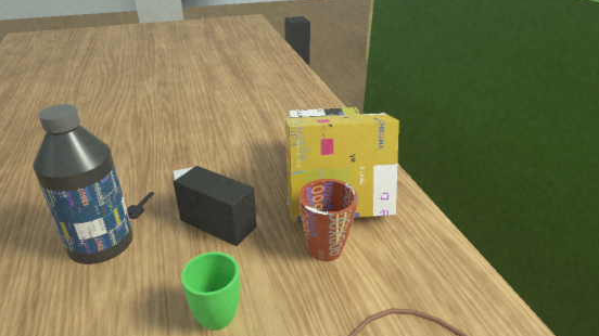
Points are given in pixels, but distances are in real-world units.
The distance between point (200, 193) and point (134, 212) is 106 mm.
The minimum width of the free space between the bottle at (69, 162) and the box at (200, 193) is 51 mm.
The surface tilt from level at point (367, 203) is 73°.
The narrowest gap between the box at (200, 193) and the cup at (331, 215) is 54 mm.
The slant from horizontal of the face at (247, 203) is 90°.
